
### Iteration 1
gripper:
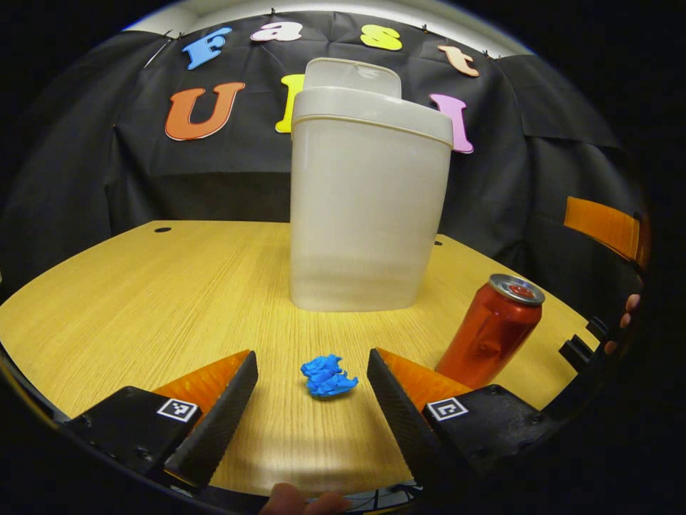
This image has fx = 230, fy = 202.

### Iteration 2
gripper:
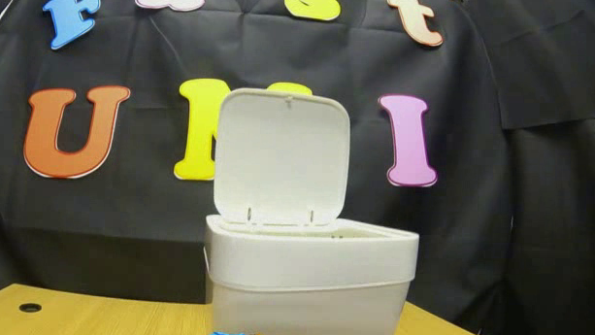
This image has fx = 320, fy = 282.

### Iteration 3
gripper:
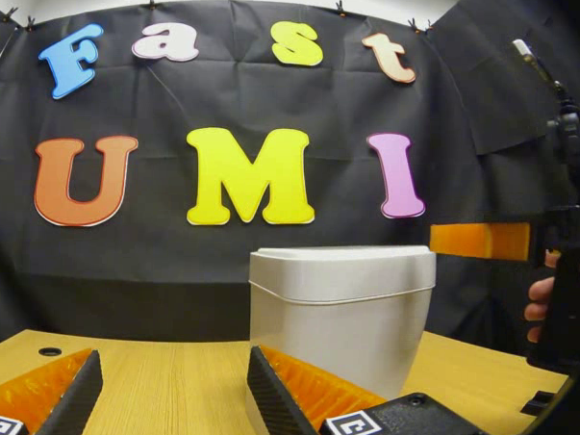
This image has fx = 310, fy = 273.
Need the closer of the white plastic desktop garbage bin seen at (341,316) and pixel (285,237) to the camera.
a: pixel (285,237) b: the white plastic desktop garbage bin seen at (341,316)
b
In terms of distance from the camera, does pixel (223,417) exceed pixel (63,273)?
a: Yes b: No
b
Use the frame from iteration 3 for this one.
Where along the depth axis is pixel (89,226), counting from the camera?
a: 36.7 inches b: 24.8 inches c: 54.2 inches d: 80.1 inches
b
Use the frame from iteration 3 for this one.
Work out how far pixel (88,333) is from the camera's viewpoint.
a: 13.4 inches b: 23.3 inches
b
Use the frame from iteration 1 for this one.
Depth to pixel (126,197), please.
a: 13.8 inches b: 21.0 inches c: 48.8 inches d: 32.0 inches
b
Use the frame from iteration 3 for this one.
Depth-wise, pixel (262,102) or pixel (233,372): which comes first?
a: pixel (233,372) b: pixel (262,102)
a
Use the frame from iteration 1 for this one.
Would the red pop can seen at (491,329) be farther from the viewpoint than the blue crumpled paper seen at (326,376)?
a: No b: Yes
a
